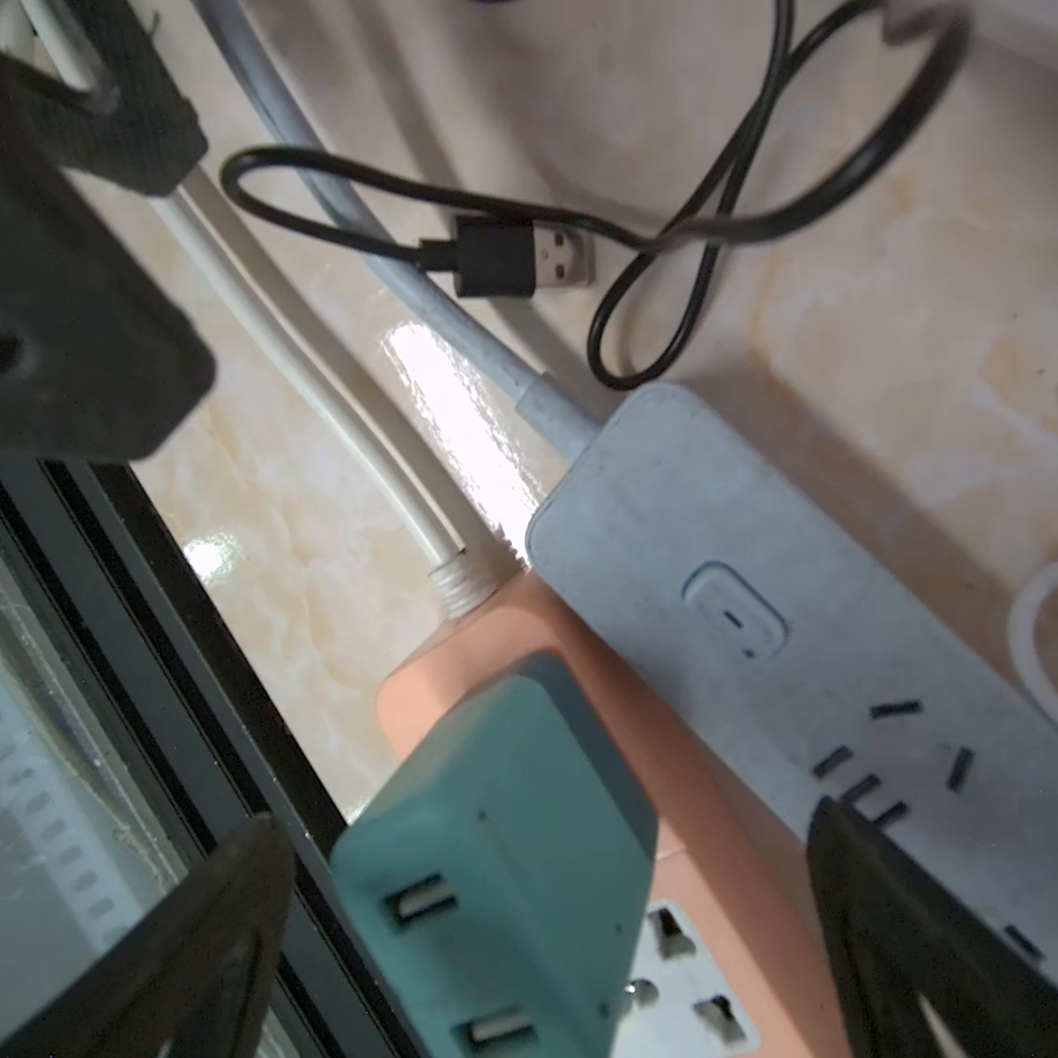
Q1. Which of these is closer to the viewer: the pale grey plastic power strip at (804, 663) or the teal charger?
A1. teal charger

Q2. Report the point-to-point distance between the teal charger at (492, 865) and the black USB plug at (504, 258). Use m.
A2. 0.10

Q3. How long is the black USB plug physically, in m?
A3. 0.04

